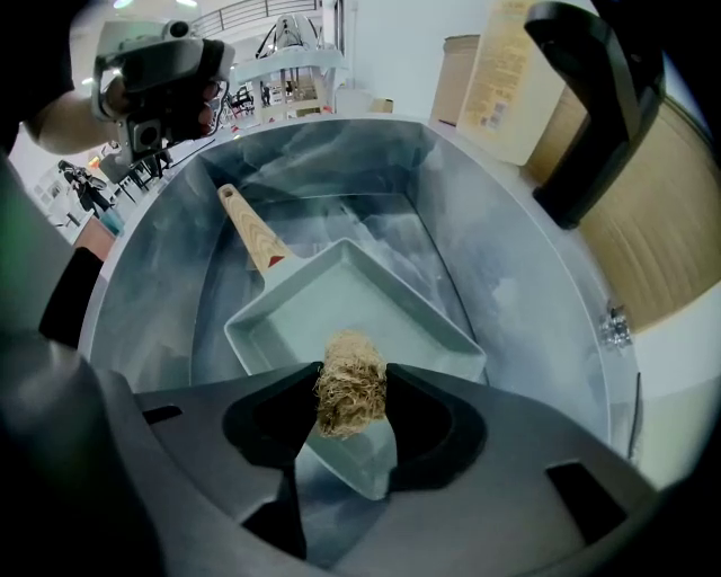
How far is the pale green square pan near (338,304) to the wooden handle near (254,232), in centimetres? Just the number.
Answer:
12.3
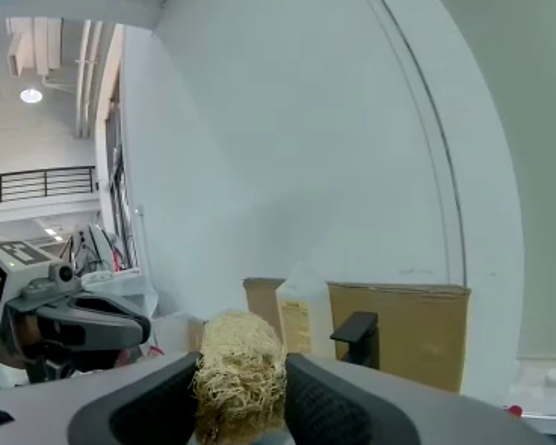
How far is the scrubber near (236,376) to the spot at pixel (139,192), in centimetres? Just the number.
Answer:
192.9
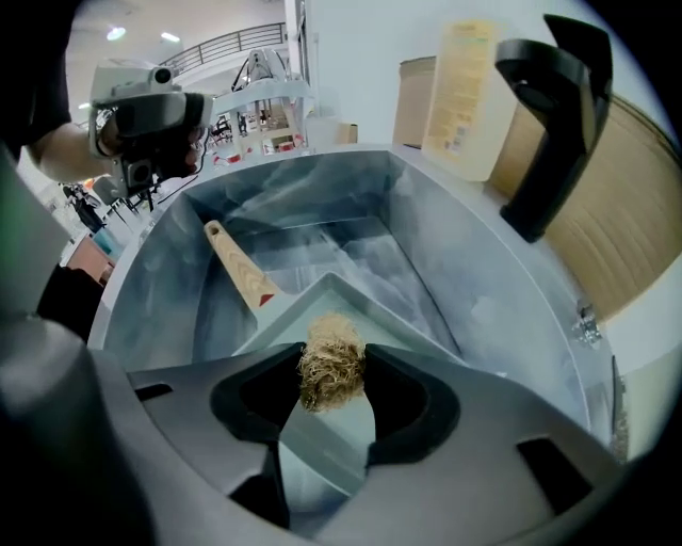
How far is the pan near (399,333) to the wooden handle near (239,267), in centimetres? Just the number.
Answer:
19.9
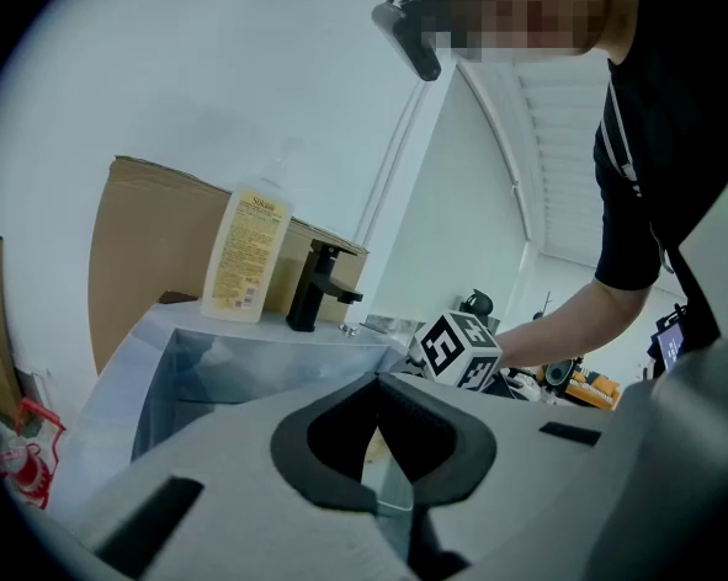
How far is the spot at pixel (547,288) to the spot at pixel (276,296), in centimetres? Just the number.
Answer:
461.6
